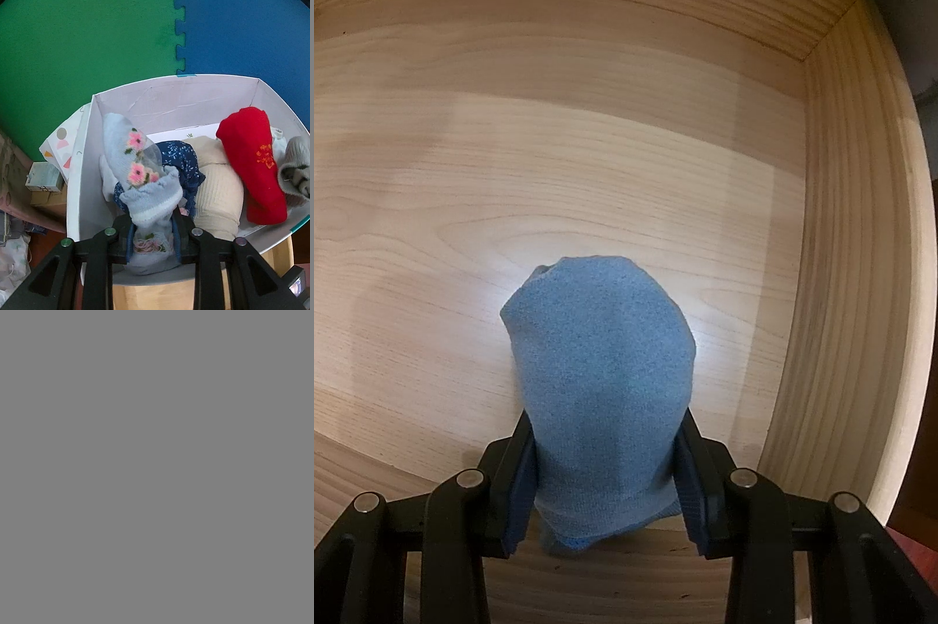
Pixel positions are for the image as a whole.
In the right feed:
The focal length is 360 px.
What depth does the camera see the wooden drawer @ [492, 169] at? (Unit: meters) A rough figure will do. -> Looks like 0.15 meters.
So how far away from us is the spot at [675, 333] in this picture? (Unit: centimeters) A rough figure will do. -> 9 centimeters.
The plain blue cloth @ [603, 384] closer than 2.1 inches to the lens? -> No
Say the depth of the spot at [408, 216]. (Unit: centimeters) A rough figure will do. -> It's roughly 14 centimeters from the lens.
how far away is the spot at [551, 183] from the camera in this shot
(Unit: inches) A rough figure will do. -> It's about 6 inches away.
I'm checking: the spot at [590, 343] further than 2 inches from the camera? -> Yes
